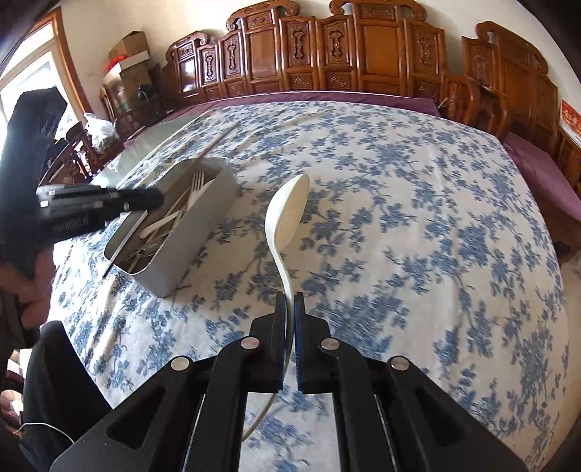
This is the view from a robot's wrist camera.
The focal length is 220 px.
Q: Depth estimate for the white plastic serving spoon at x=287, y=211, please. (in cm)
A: ~16.0 cm
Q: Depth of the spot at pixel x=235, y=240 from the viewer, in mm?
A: ~270 mm
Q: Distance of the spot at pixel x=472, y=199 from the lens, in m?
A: ~0.247 m
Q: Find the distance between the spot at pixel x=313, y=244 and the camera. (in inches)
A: ~9.7 in
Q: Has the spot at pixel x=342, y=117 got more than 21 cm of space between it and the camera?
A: Yes
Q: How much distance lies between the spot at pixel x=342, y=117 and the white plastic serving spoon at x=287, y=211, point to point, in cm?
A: ~43.1 cm
